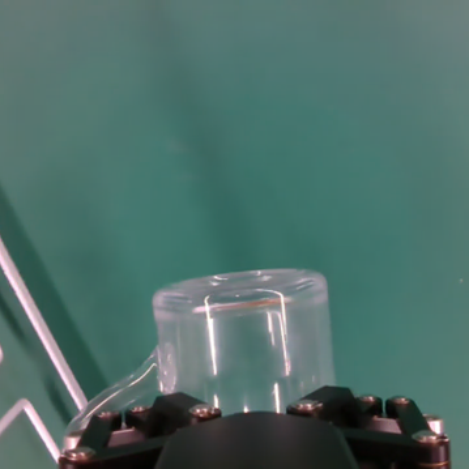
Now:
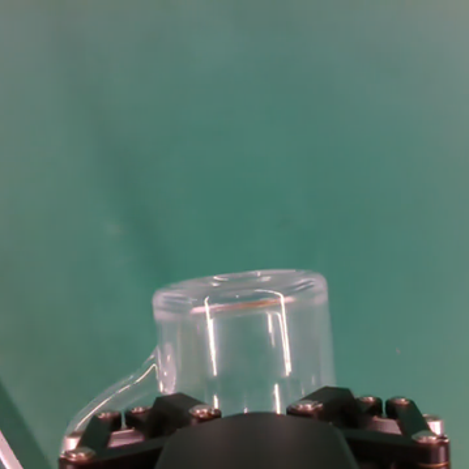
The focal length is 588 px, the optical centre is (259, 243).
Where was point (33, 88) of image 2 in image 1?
out of view
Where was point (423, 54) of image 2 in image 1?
out of view
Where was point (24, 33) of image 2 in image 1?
out of view
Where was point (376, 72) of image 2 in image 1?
out of view
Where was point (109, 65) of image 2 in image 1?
out of view
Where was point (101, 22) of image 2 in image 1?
out of view
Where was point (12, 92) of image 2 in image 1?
out of view
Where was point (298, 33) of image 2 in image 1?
out of view
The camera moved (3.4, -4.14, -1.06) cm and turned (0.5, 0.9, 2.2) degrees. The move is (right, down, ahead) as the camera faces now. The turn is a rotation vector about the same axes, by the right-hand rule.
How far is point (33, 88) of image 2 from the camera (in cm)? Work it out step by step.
Same point in image 1: out of view, so can't triangulate
Depth ≈ 33.4 cm
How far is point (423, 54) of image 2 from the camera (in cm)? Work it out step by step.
Same point in image 1: out of view, so can't triangulate
Depth ≈ 37.1 cm
